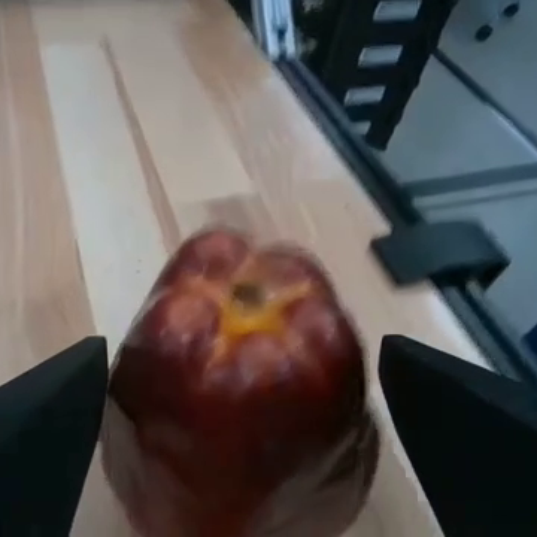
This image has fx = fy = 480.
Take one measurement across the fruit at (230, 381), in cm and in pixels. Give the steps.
Real span ≈ 5.3 cm
Endpoints: (111, 381), (366, 381)
Span in the image = 366 - 111 = 255 px
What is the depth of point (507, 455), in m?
0.069
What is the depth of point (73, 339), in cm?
17.9
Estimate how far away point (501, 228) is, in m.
1.404
